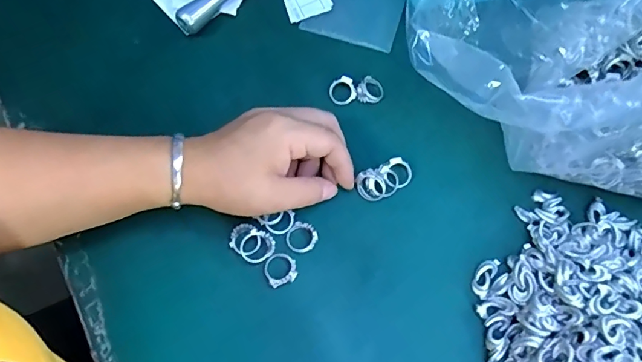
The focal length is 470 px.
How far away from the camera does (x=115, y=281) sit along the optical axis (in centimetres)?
33.3

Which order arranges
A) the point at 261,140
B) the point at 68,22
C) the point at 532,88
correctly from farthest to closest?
1. the point at 68,22
2. the point at 532,88
3. the point at 261,140

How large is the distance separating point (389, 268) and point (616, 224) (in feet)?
0.56

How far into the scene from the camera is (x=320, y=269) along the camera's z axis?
33.3 cm

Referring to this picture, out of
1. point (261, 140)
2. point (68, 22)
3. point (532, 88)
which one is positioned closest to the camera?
point (261, 140)

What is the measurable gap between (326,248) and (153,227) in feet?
0.41

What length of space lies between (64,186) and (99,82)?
0.17m

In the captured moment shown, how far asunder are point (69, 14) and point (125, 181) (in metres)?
0.21

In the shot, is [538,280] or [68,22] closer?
[538,280]

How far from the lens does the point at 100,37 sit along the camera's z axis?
1.353ft

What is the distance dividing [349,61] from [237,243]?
0.17 meters

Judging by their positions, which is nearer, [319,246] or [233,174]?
[233,174]

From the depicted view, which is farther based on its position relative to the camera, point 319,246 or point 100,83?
point 100,83

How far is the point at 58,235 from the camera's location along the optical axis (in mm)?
311

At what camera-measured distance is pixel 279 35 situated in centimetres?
40.4

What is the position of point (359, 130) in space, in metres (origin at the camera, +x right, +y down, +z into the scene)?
(0.030, -0.040, 0.374)

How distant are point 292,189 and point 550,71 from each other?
0.650ft

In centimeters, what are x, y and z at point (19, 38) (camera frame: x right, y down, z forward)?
(-26.0, -12.3, 40.9)

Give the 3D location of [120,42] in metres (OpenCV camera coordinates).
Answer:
(-0.175, -0.121, 0.413)

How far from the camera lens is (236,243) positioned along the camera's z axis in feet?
1.11

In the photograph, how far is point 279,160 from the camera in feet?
1.01

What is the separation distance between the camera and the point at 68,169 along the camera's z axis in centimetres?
28.8

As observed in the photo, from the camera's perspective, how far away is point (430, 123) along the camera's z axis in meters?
0.38
